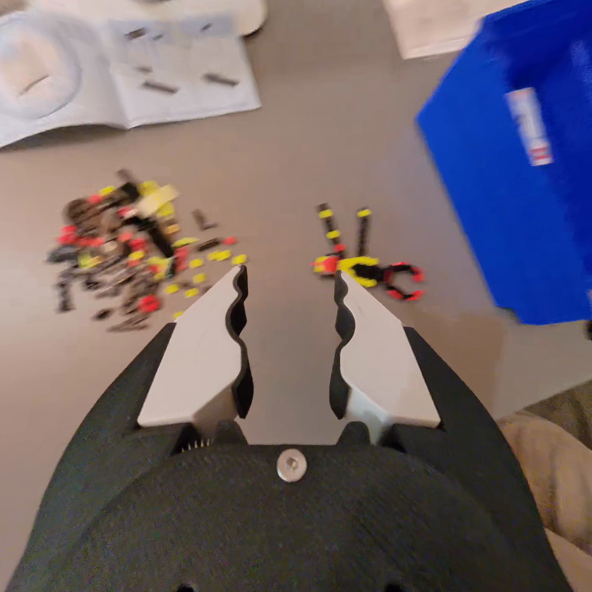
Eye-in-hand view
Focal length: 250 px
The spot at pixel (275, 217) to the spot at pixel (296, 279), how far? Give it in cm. The distance is about 7.3 cm.
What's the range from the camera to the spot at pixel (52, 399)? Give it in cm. It's roughly 23.3 cm from the lens.
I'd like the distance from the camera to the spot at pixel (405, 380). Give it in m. Somewhere near 0.072 m.
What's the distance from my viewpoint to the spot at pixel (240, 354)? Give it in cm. That's 8.0 cm.
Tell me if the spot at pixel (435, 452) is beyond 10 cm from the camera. no
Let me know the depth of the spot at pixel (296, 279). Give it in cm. Close to 28.0 cm.
